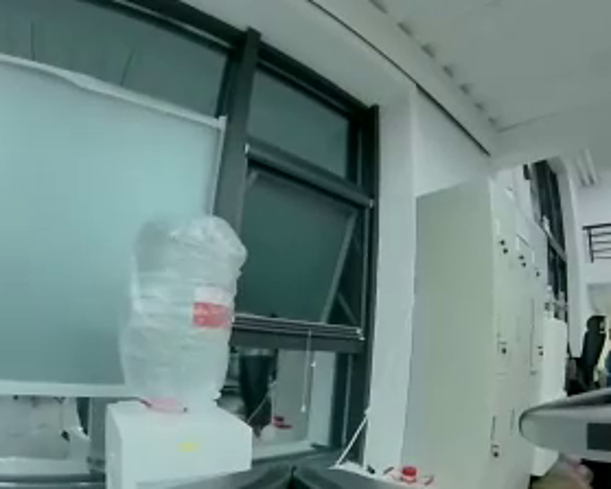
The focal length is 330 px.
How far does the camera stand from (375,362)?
167.5 centimetres

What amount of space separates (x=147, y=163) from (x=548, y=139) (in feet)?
9.38

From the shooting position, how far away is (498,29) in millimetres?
1747

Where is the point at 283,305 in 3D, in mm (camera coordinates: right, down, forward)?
(-106, 299, 1591)

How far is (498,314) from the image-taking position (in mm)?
1305

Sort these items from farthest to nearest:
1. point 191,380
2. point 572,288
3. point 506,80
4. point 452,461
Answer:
1. point 572,288
2. point 506,80
3. point 452,461
4. point 191,380

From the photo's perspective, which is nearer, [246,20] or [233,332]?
[233,332]

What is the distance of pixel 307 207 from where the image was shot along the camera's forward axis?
1.80 m

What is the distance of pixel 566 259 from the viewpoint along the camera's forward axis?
529.0cm

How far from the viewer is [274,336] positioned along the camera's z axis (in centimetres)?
142.5

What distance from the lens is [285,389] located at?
66.89 inches

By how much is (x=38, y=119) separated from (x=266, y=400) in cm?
160.5

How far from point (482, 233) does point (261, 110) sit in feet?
4.14

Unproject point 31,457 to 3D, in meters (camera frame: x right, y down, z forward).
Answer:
(-0.995, 0.738, 0.814)

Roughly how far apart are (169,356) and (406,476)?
1.20 m

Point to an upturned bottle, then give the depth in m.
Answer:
[182, 312], 0.671 m

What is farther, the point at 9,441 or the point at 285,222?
the point at 285,222

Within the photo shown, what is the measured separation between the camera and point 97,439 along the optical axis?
38.05 inches
